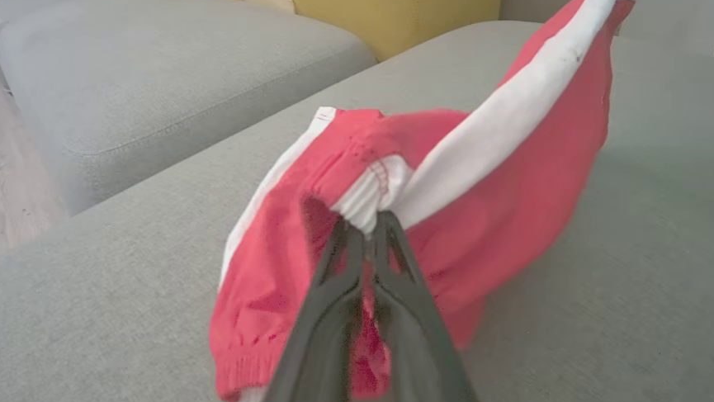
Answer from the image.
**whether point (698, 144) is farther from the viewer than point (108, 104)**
Nope.

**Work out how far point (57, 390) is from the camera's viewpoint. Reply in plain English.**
Depth: 23.0 cm.

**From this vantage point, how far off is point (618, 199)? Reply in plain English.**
Estimated at 30.2 cm.

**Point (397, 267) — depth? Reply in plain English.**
Roughly 8.9 cm from the viewpoint.

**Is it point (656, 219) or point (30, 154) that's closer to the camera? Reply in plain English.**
Point (656, 219) is the nearer one.

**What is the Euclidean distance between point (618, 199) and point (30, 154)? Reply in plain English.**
Around 153.0 cm, point to point.

